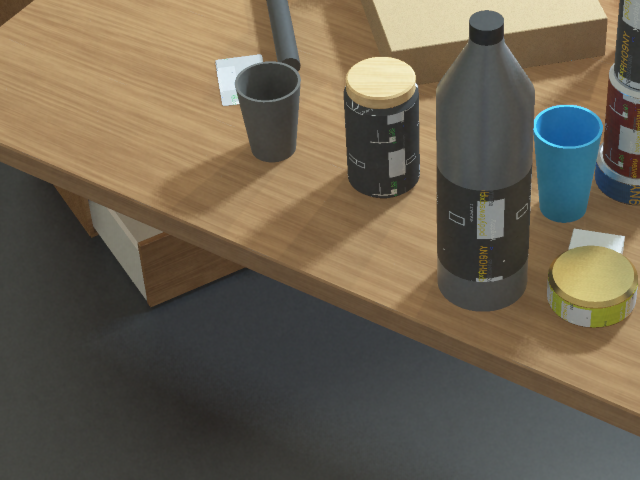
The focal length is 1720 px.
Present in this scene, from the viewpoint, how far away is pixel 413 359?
9.103 ft

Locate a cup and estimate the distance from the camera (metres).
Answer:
[566, 160], 1.678 metres

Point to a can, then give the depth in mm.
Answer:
(592,286), 1626 mm

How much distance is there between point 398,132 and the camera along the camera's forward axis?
67.83 inches

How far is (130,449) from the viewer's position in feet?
8.748

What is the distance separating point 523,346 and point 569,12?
18.49 inches

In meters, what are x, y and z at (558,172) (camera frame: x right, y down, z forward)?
(0.234, -0.066, 1.692)

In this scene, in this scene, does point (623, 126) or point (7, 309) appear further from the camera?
point (7, 309)

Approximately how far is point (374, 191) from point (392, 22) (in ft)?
0.803

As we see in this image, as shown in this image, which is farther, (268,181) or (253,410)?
(253,410)

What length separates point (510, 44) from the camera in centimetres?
190.8

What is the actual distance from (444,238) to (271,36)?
0.481 m

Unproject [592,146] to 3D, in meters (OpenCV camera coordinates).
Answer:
(0.265, -0.091, 1.674)

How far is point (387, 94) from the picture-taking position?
1697 mm

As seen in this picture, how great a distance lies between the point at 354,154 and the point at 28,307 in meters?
1.282

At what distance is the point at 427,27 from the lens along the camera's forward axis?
75.28 inches

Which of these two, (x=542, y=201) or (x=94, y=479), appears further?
(x=94, y=479)

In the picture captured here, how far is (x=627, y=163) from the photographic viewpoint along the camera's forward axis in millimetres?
1720

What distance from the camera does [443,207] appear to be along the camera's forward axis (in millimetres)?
1598
